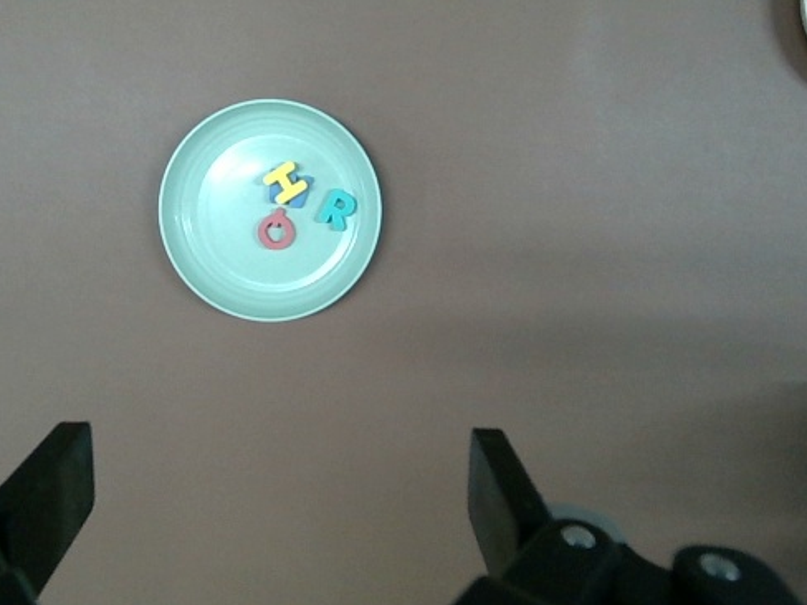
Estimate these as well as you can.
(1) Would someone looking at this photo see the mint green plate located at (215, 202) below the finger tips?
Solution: no
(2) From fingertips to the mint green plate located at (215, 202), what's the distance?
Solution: 44.5 cm
